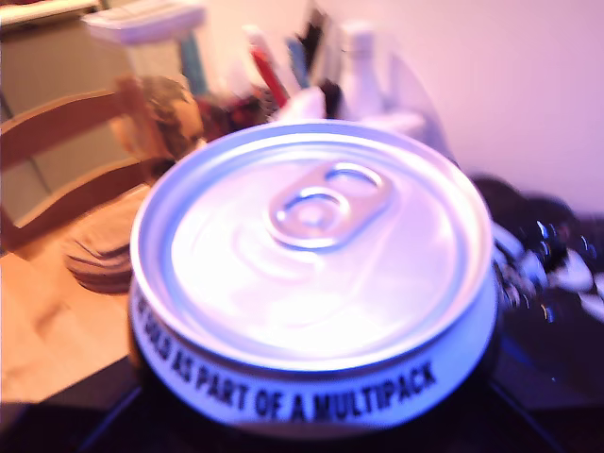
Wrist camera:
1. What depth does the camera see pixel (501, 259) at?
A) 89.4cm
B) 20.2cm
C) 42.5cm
C)
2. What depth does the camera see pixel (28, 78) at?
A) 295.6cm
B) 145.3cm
B)
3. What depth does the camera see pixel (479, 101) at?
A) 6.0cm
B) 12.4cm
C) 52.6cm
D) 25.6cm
C)
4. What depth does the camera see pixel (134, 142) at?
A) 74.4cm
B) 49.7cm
A)
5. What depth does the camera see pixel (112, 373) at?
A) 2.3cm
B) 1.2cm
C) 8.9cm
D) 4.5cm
C)
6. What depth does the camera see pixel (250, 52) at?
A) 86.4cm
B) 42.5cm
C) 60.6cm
C)
